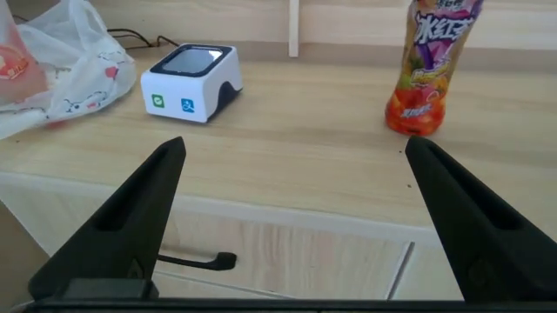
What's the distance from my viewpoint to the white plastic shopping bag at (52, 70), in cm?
Roughly 51.9 centimetres.
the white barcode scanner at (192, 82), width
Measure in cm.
13.4 centimetres wide.
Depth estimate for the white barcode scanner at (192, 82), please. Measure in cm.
I'd estimate 33.5 centimetres.
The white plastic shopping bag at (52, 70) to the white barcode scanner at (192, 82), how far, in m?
0.371 metres
